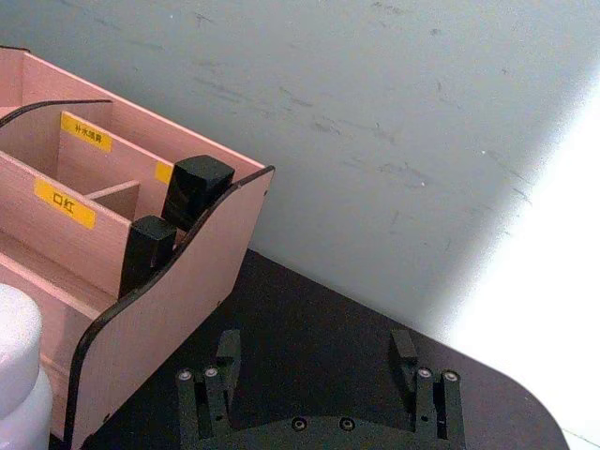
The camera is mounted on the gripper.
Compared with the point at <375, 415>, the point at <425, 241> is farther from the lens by 114 millimetres.
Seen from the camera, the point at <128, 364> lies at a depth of 213 millimetres.
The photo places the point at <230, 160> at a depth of 308 millimetres.
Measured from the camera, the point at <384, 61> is 361 millimetres away.
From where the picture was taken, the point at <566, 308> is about 405 millimetres away.
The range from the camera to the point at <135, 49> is 421 millimetres.
